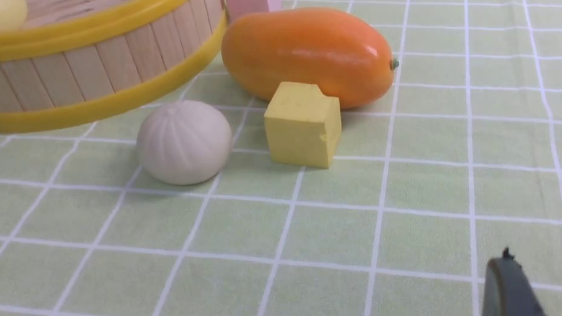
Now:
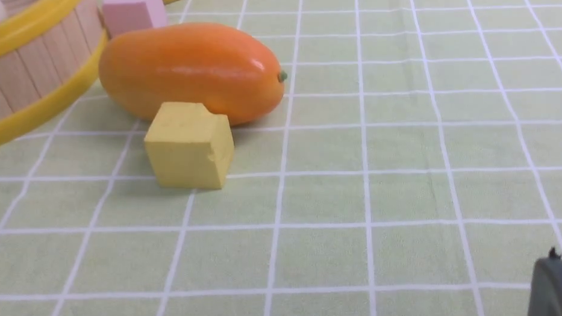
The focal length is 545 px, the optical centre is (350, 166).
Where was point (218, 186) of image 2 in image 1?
[326, 166]
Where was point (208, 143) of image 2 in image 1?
[322, 123]
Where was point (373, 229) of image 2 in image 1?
[477, 221]
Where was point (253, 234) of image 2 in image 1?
[358, 214]
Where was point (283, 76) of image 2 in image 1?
[395, 63]
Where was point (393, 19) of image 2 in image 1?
[503, 14]
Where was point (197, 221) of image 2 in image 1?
[305, 197]
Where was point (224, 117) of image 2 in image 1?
[336, 99]
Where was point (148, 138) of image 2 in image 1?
[268, 114]
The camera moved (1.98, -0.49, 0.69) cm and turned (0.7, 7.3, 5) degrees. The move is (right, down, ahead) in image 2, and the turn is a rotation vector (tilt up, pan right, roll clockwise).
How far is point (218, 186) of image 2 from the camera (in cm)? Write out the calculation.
Match in image 1: (326, 166)
Lens distortion: small
With the camera's turn undone = (326, 166) rotated by (-0.7, -7.3, -5) degrees = (256, 178)
Shift in x = 256 − 218 = 38 px
Pixels from centre = 256 − 350 = -94 px
Depth = (focal length × move right − pixels from centre × move ahead) / shift = (545 × 1.98 − (-94) × 0.69) / 38 = (1079.1 − (-64.86)) / 38 = 1143.96 / 38 = 30.1 cm
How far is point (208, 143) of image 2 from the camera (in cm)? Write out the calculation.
Match in image 1: (322, 123)
Lens distortion: small
With the camera's turn undone = (322, 123) rotated by (-0.7, -7.3, -5) degrees = (248, 135)
Shift in x = 248 − 208 = 40 px
Pixels from centre = 248 − 350 = -102 px
Depth = (focal length × move right − pixels from centre × move ahead) / shift = (545 × 1.98 − (-102) × 0.69) / 40 = (1079.1 − (-70.38)) / 40 = 1149.48 / 40 = 28.7 cm
